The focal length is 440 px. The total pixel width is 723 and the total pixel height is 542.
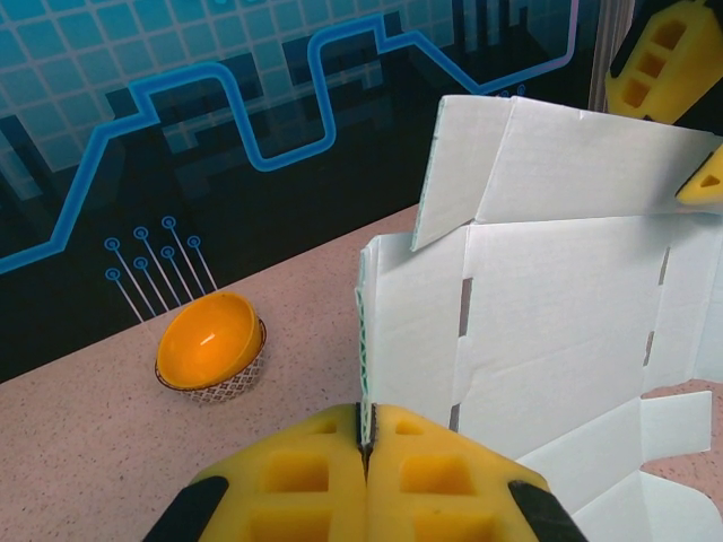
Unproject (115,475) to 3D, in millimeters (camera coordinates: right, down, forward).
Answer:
(-241, 201, 426)

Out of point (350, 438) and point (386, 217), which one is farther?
point (386, 217)

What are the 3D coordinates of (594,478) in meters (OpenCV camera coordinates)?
(0.117, 0.104, 0.218)

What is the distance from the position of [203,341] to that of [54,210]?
9.52 inches

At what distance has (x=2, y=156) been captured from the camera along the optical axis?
47.1 cm

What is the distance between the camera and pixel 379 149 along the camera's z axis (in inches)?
26.75

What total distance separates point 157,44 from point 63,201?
21.3cm

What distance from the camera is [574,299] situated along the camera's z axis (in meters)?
0.178

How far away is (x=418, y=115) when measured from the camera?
0.685m

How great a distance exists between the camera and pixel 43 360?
1.917 ft

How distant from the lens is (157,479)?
0.416 m

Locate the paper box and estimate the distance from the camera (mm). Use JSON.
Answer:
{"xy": [542, 317], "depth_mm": 168}

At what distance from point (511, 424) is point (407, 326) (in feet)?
0.270

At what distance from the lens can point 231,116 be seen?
55.9 cm

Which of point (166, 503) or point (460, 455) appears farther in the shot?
point (166, 503)

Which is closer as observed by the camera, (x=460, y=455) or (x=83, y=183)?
(x=460, y=455)

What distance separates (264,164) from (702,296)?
513 mm

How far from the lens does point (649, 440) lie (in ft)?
0.799
